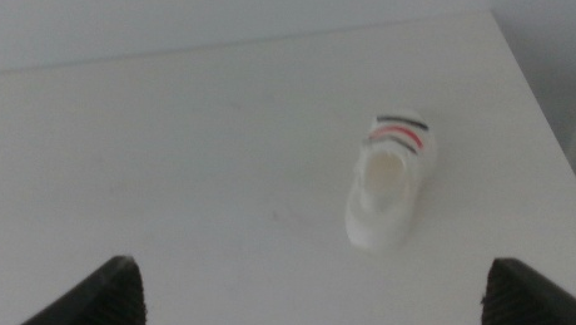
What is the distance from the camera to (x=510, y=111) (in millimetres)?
488

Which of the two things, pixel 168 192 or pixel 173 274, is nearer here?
pixel 173 274

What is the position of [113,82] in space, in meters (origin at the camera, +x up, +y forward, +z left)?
(0.082, 0.577, 0.180)

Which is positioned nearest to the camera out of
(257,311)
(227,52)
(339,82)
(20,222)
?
(257,311)

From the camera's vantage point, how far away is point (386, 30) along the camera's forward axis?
0.586 m

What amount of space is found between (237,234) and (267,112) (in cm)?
13.6

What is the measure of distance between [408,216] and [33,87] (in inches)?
16.17

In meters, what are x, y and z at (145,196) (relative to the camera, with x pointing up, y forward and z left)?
(-0.028, 0.469, 0.118)

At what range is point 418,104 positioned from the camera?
1.663 feet

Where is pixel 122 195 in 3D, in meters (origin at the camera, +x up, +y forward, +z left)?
(-0.027, 0.473, 0.139)

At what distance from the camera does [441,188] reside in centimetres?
44.0

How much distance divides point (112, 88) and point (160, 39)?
0.235ft

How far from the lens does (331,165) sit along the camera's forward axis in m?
0.469

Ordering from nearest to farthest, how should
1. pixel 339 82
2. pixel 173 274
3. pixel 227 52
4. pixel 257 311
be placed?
pixel 257 311 → pixel 173 274 → pixel 339 82 → pixel 227 52

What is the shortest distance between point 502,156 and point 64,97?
1.371ft

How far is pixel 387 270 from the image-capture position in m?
0.397

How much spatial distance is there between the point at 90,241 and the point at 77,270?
0.026m

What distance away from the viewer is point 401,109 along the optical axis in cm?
48.3

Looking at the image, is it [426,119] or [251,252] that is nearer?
[251,252]

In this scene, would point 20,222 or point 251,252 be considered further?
point 20,222

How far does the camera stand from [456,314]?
14.59 inches

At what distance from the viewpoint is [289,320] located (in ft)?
1.248

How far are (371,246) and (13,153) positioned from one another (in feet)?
1.120
